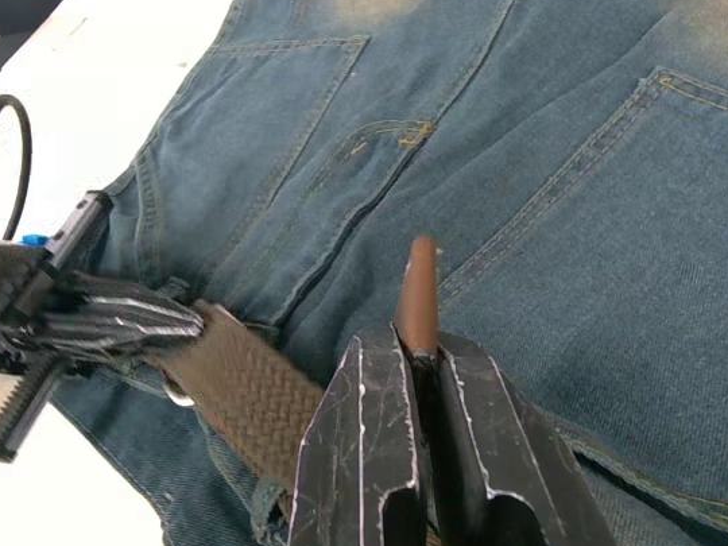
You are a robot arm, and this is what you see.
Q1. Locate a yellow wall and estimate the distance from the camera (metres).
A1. not in this picture

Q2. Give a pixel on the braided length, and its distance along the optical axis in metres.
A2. 250,391, 0.189 m

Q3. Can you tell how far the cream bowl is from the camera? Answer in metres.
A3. not in view

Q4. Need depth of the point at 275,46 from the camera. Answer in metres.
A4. 0.372

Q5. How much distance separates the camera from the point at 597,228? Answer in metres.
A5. 0.199

